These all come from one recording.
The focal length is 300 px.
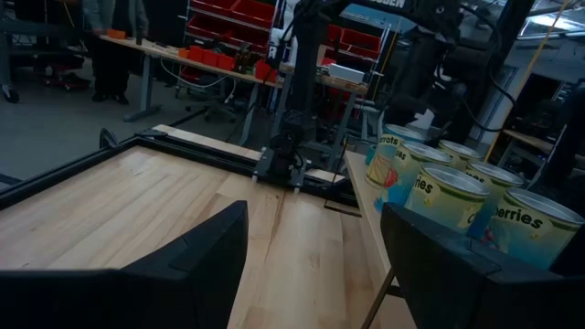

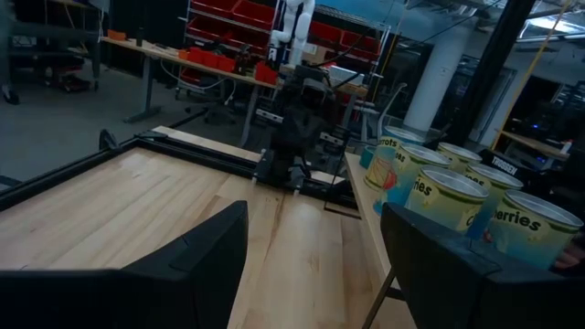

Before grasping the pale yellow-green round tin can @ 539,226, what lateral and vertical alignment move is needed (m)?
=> 0.236 metres to the right and 0.103 metres down
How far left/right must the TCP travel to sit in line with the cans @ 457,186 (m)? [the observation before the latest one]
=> 0.152 metres to the right
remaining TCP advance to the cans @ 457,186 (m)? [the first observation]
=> around 0.175 metres
